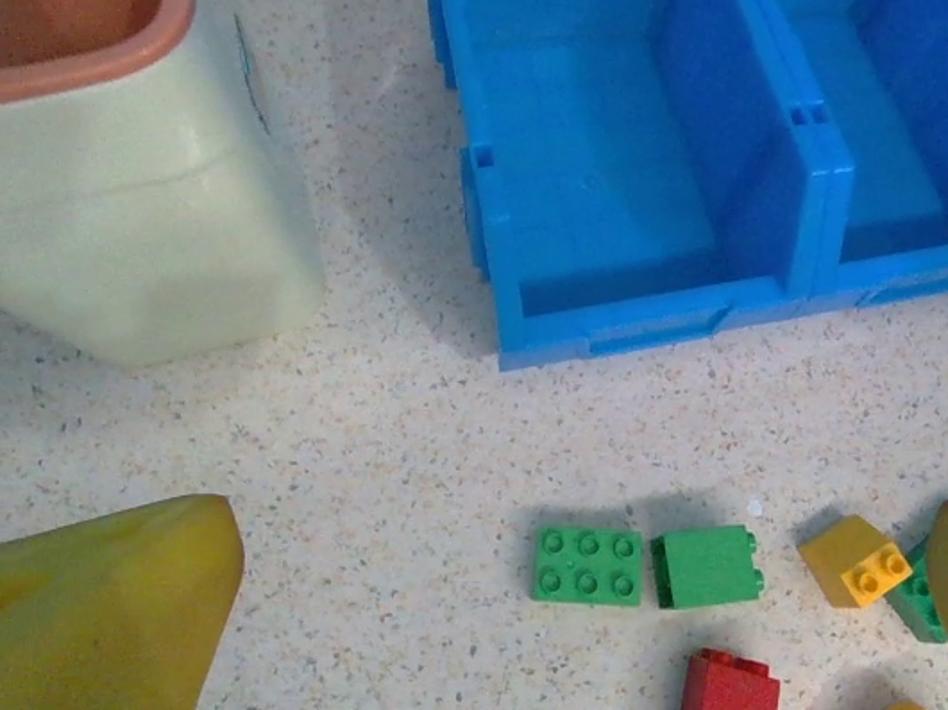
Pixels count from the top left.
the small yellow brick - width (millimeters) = 38
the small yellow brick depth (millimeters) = 316
